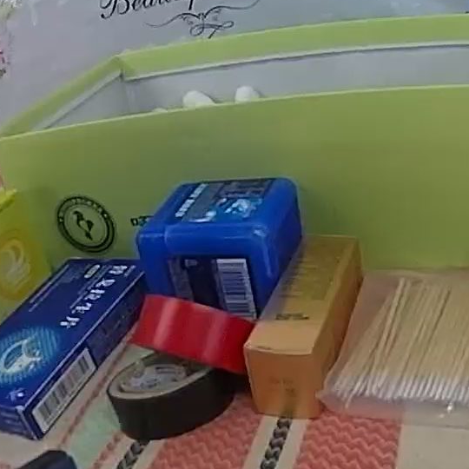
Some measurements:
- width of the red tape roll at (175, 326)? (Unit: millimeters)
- 20 millimeters
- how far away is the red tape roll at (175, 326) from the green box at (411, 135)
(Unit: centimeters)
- 12 centimeters
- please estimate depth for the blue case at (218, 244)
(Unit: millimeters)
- 248 millimeters
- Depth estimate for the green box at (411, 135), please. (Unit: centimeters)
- 26 centimeters
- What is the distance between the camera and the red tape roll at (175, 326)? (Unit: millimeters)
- 228 millimeters
